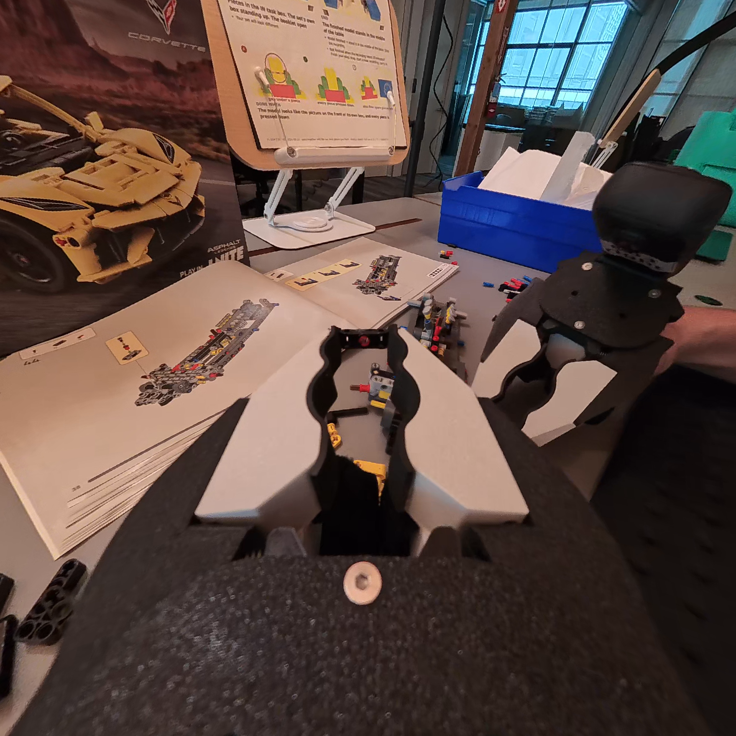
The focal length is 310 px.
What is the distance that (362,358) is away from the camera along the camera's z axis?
12.06 inches

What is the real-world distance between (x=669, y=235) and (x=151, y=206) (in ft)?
1.324

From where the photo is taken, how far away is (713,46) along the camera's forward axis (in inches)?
175.85

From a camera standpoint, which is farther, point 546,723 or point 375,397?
point 375,397

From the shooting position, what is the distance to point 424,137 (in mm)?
4921

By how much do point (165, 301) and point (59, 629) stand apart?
27.6cm

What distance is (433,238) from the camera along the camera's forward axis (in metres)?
0.616

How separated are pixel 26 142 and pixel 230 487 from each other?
0.337 metres

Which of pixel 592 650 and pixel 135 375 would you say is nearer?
pixel 592 650

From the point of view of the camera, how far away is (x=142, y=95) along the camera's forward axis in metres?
0.274

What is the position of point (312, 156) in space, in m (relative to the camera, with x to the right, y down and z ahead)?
(-0.078, -0.295, 0.432)

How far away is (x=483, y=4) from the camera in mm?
4607

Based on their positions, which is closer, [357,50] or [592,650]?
[592,650]

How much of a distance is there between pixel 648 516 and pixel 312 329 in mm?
290

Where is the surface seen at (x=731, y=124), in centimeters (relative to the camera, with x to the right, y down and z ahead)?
(101.4, -68.0, 86.2)

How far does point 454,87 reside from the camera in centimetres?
491.3

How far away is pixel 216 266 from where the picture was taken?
1.167 feet
